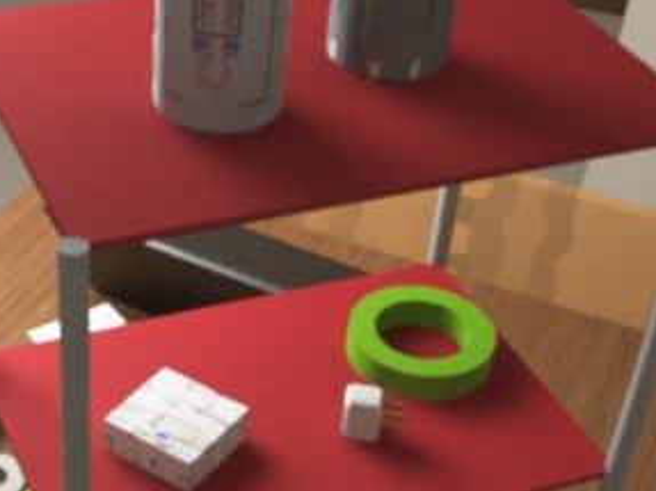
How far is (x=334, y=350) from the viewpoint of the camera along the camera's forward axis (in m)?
1.139

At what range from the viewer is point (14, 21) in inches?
36.62

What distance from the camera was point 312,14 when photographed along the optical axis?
97.4 cm

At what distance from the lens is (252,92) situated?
2.682 ft

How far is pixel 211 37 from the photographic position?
0.792 metres

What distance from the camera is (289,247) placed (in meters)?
1.745

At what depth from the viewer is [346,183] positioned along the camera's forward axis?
0.803 meters
